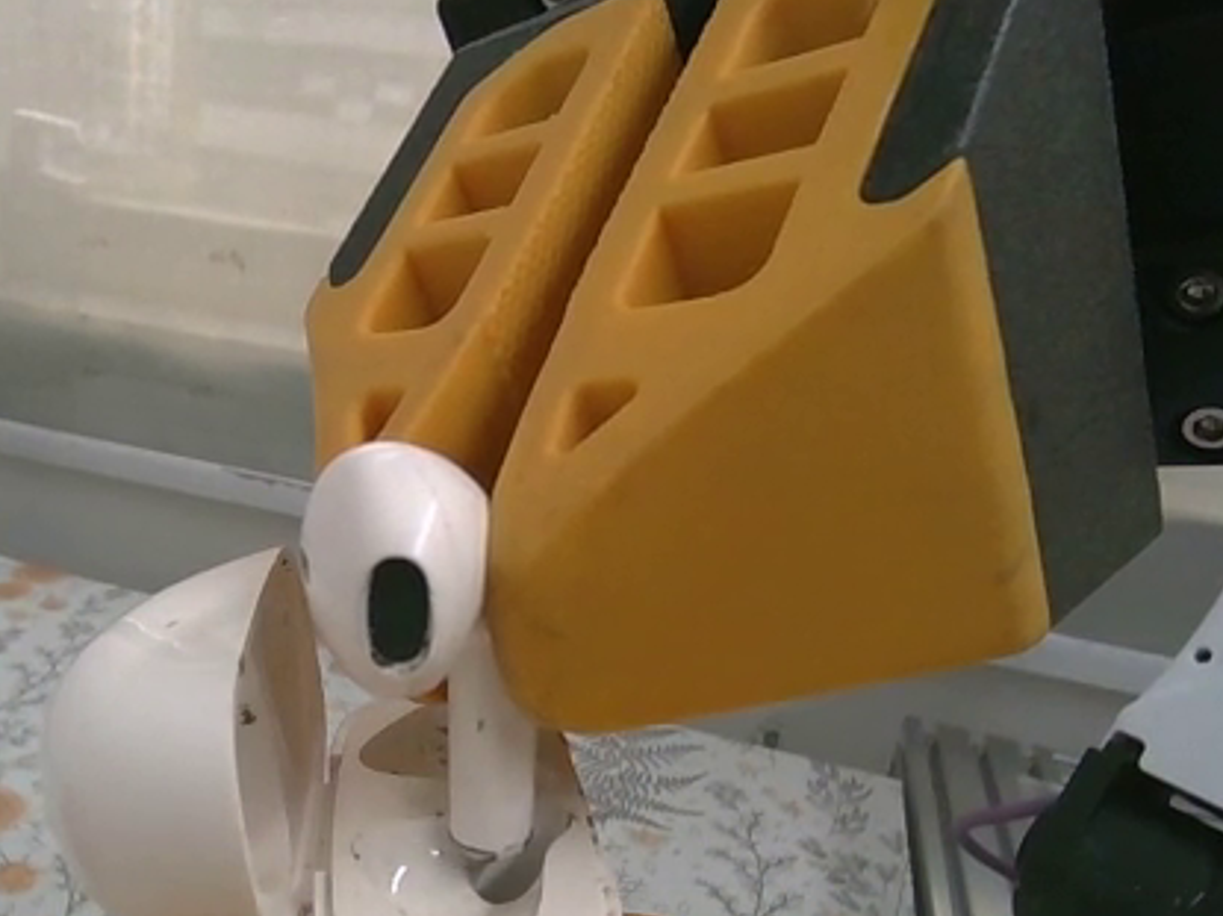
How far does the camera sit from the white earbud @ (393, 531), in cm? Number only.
6.8

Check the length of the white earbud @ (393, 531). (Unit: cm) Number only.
1.5

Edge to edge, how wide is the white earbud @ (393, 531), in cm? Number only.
1.1

